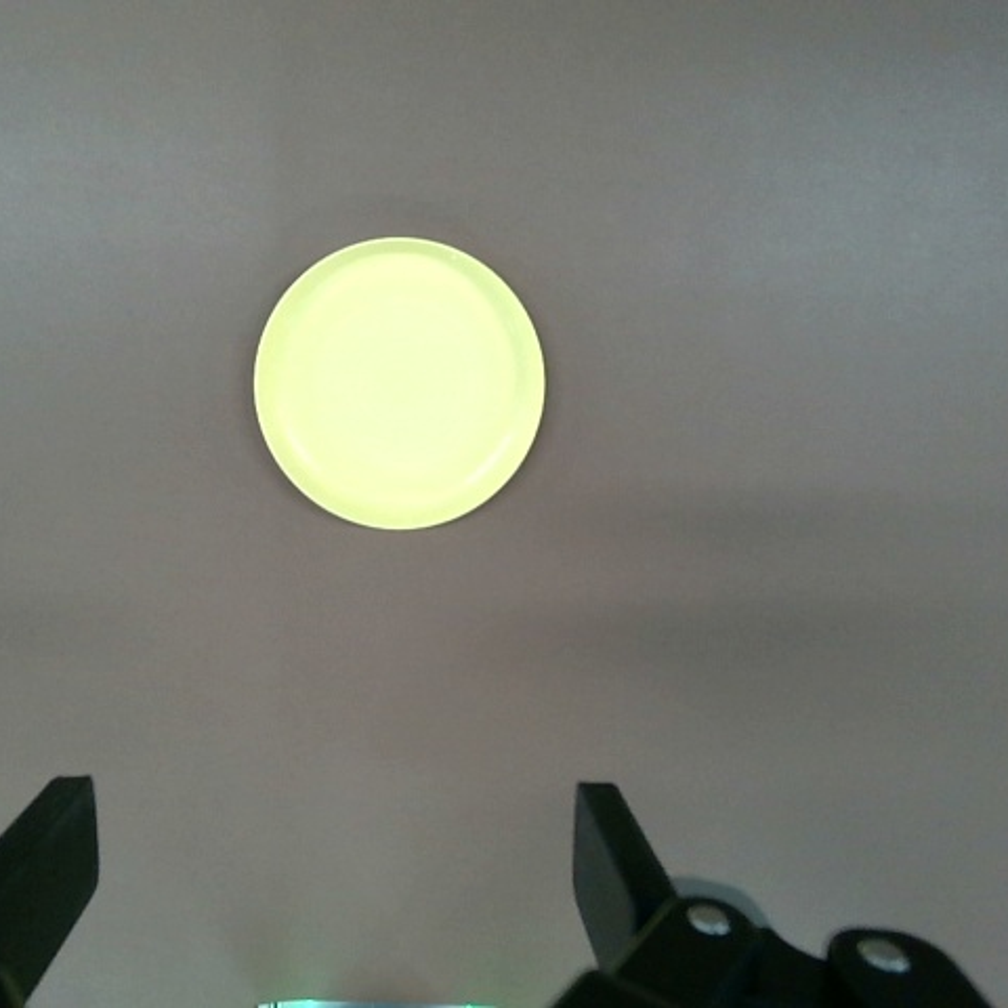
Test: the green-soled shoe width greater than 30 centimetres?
not in the image
Point to a yellow plate.
(402, 383)
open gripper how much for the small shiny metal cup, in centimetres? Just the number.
not found
